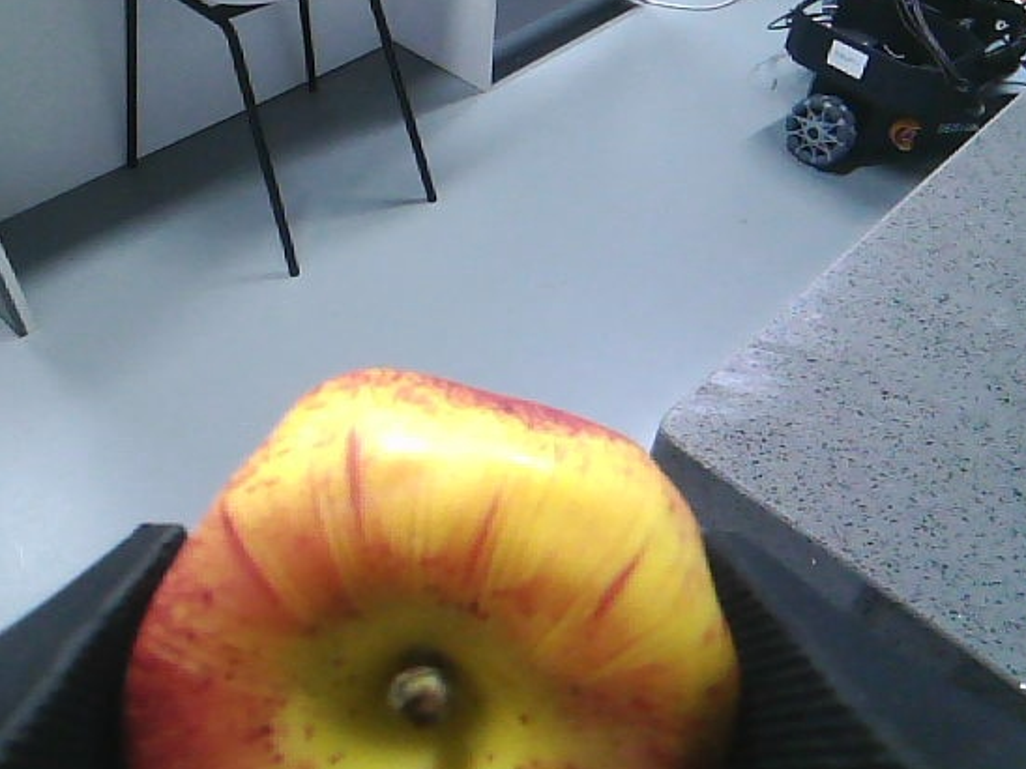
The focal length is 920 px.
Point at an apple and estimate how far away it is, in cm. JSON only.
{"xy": [437, 625], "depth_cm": 9.1}
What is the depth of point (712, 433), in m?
0.416
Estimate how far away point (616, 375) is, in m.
1.604
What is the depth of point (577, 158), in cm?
203.0
